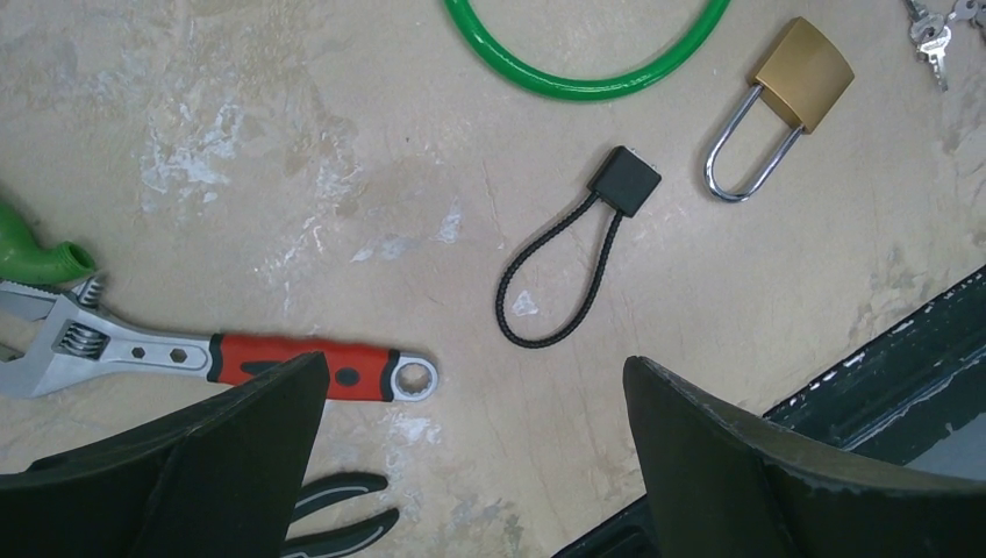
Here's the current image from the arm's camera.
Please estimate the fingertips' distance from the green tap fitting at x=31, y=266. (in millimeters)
261 mm
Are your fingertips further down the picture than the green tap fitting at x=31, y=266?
Yes
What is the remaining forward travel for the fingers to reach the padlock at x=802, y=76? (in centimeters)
21.9 cm
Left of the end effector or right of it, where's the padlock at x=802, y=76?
Right
